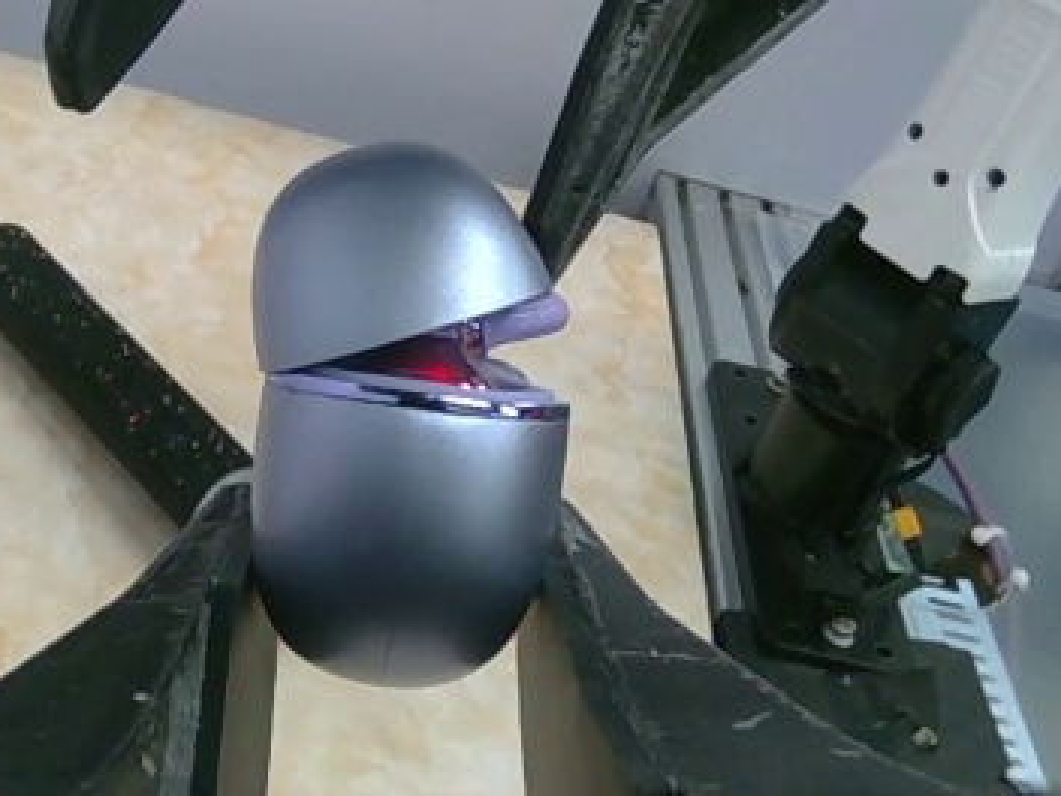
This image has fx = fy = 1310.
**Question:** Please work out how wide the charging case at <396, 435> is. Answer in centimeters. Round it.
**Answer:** Just about 3 cm.

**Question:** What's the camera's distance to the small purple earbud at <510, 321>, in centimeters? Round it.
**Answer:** That's 12 cm.

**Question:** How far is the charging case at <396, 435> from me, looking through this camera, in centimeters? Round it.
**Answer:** 10 cm, roughly.

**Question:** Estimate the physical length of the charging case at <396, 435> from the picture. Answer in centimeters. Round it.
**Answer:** It's 5 cm long.

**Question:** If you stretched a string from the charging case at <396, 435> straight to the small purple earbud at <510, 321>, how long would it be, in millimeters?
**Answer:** Best guess: 19 mm.

